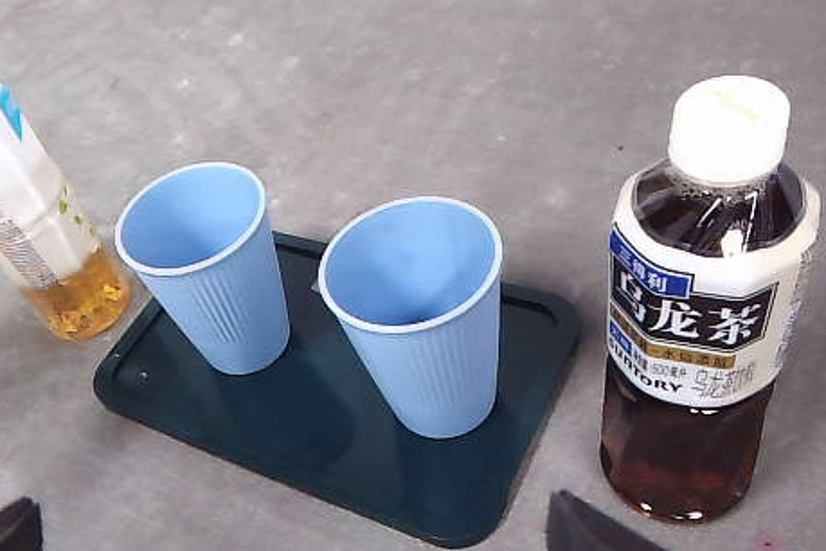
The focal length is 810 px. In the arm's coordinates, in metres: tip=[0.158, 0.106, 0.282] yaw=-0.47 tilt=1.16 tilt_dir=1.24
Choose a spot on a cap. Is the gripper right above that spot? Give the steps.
Cap: pixel (729, 123)
Where the gripper would land: below the picture
Gap right in the picture ≈ 0.112 m
Gap up in the picture ≈ 0.141 m
Picture right, in the arm's axes = (cos(yaw), sin(yaw)) = (cos(-0.47), sin(-0.47)) = (0.892, -0.453)
Picture up, in the arm's axes = (-sin(yaw), cos(yaw)) = (0.453, 0.892)
Move = gap right · picture right + gap up · picture up = 0.112 · (0.892, -0.453) + 0.141 · (0.453, 0.892) = (0.164, 0.075) m
Goal = tip + move = (0.158, 0.106) + (0.164, 0.075) = (0.322, 0.181) m
Distance to move = √(0.164² + 0.075²) = 0.180 m
Lined up (within 0.02 m)? 0.180 ≥ 0.02, so no
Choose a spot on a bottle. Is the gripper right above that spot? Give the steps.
Bottle: pixel (717, 225)
Where the gripper would land: below the picture
Gap right in the picture ≈ 0.107 m
Gap up in the picture ≈ 0.131 m
Picture right, in the arm's axes = (cos(yaw), sin(yaw)) = (cos(-0.47), sin(-0.47)) = (0.892, -0.453)
Picture up, in the arm's axes = (-sin(yaw), cos(yaw)) = (0.453, 0.892)
Move = gap right · picture right + gap up · picture up = 0.107 · (0.892, -0.453) + 0.131 · (0.453, 0.892) = (0.155, 0.068) m
Goal = tip + move = (0.158, 0.106) + (0.155, 0.068) = (0.313, 0.174) m
Distance to move = √(0.155² + 0.068²) = 0.169 m
Lined up (within 0.02 m)? 0.169 ≥ 0.02, so no
